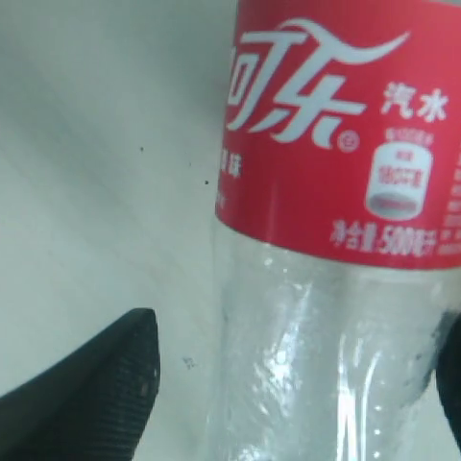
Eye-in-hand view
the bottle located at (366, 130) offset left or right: right by 1.2 centimetres
